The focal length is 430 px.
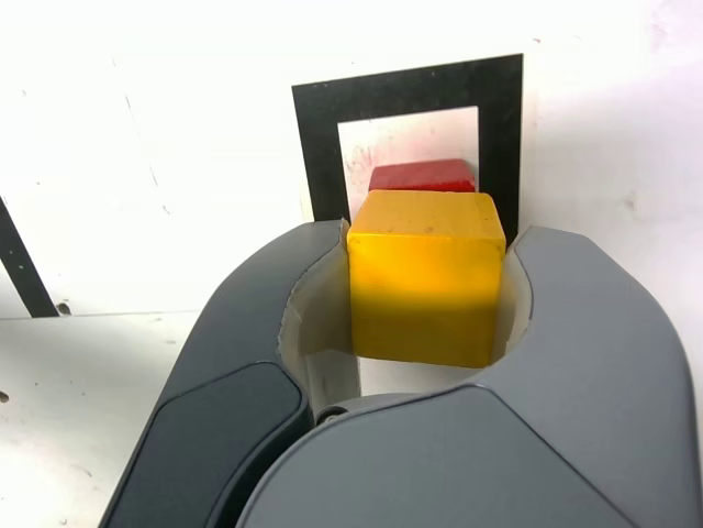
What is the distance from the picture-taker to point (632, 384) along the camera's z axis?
0.201ft

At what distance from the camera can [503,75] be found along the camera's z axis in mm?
177

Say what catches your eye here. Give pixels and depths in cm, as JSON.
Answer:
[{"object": "red cube", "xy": [423, 175], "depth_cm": 17.6}, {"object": "yellow cube", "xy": [427, 276], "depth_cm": 10.7}]

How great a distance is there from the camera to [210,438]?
0.211ft

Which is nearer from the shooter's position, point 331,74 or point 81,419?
point 331,74

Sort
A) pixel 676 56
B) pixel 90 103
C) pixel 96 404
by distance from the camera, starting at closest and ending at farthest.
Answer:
pixel 676 56
pixel 90 103
pixel 96 404

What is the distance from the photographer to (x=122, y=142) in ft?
0.682

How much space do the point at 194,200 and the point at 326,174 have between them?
0.070 m

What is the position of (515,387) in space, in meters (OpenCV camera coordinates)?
(0.024, 0.018, 0.062)

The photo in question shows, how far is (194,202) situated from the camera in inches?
8.55

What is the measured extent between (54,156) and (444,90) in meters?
0.194

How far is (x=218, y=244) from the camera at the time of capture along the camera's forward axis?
8.89 inches

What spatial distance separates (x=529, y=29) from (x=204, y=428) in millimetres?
183

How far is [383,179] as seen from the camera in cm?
17.9

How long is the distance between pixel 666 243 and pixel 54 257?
318 millimetres

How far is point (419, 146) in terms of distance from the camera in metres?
0.193

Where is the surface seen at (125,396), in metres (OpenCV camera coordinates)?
(-0.147, 0.087, 0.282)

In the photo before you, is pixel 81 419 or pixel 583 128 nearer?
pixel 583 128
